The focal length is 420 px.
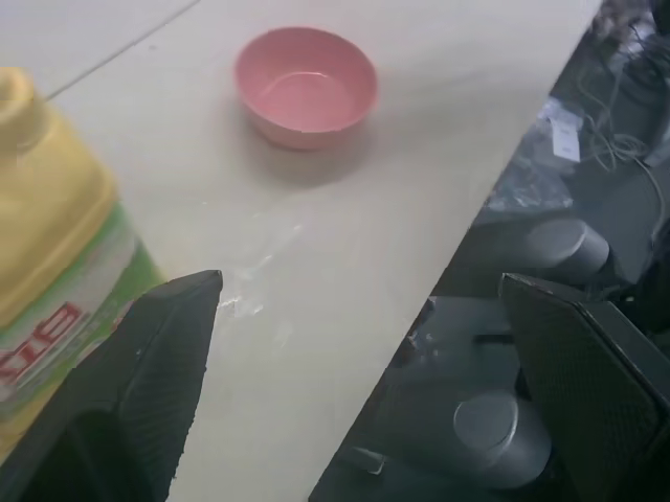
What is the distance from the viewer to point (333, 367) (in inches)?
12.21

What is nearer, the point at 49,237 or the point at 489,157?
the point at 49,237

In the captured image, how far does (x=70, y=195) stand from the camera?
0.157 m

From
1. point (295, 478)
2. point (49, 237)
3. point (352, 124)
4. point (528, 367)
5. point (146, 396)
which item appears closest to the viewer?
point (146, 396)

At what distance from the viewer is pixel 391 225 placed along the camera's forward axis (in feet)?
1.205

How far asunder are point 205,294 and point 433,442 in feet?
1.247

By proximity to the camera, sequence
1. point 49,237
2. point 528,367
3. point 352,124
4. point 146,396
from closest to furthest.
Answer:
point 146,396 → point 528,367 → point 49,237 → point 352,124

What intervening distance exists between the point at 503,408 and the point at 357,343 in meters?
0.157

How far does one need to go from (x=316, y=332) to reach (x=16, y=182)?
0.727ft

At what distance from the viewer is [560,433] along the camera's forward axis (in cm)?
7.7

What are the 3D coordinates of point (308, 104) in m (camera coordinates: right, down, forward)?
(-0.027, -0.150, 0.416)

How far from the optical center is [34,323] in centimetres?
16.2

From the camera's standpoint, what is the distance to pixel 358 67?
0.411 m

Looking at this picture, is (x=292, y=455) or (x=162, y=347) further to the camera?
(x=292, y=455)

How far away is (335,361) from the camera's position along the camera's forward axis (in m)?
0.313

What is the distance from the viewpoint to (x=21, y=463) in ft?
0.172

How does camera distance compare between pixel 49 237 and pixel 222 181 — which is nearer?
pixel 49 237

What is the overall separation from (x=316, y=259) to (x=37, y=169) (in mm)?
223

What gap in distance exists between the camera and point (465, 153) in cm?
41.0

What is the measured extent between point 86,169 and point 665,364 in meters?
0.184

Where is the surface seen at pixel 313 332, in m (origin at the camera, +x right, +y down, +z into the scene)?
(-0.017, 0.062, 0.321)

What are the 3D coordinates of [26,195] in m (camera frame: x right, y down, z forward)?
(-0.109, -0.020, 0.144)

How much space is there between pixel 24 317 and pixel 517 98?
478mm
